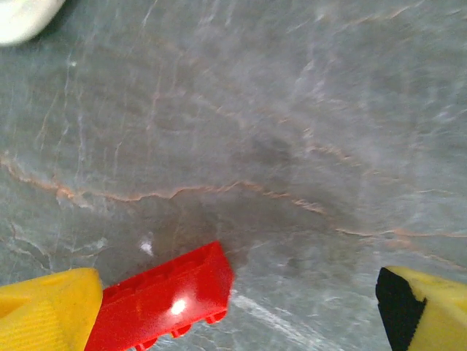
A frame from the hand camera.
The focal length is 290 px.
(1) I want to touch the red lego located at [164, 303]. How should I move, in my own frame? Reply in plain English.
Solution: Getting the fingertips onto the red lego located at [164, 303] requires moving 0.027 m left, 0.020 m down and 0.008 m forward.
